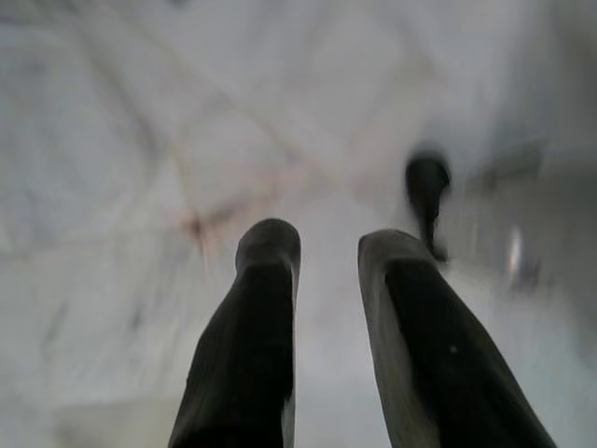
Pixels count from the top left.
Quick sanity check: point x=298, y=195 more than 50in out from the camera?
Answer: no
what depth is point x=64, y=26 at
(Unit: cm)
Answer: I'd say 84.9cm.
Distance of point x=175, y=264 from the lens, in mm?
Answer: Roughly 694mm.
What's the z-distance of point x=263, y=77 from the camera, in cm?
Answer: Point x=263, y=77 sits about 65.0cm away.
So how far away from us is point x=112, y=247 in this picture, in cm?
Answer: Point x=112, y=247 sits about 73.4cm away.
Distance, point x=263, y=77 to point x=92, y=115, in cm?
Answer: Estimated: 40.6cm.
